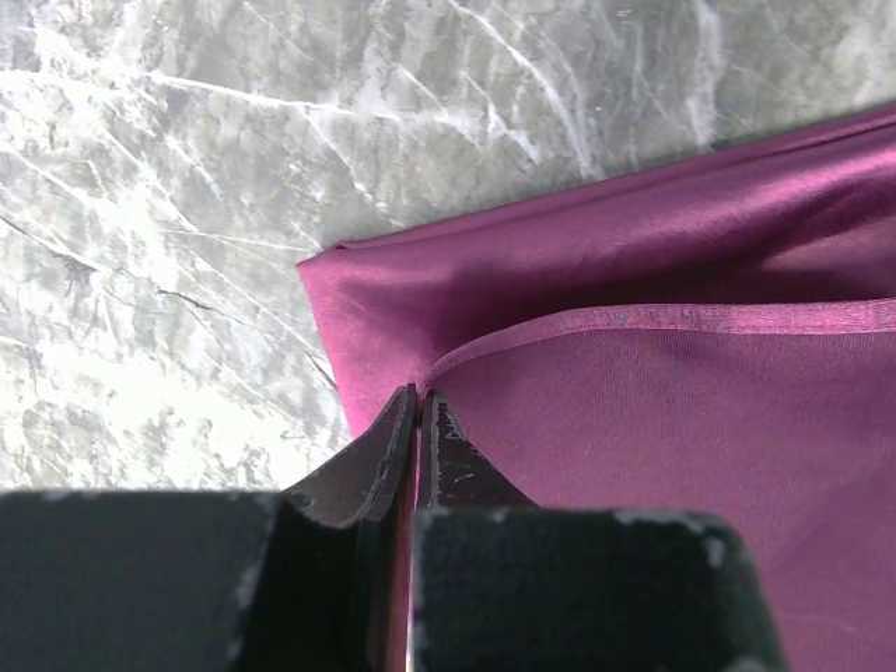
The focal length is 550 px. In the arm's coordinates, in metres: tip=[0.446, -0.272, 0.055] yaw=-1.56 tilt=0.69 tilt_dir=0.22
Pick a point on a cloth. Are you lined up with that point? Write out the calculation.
Cloth: at (664, 336)
Where the gripper would land if it went straight down: (443, 376)
Offset right in the picture ≈ 0.066 m
Offset up in the picture ≈ 0.016 m
Picture right, in the arm's axes = (cos(yaw), sin(yaw)) = (cos(-1.56), sin(-1.56)) = (0.011, -1.000)
Picture up, in the arm's axes = (-sin(yaw), cos(yaw)) = (1.000, 0.011)
Move = offset right × picture right + offset up × picture up = 0.066 × (0.011, -1.000) + 0.016 × (1.000, 0.011) = (0.017, -0.066) m
New position = tip + move = (0.446, -0.272) + (0.017, -0.066) = (0.463, -0.338) m
Distance to move = √(0.017² + (-0.066)²) = 0.068 m
Lined up (within 0.02 m)? 0.068 ≥ 0.02, so no
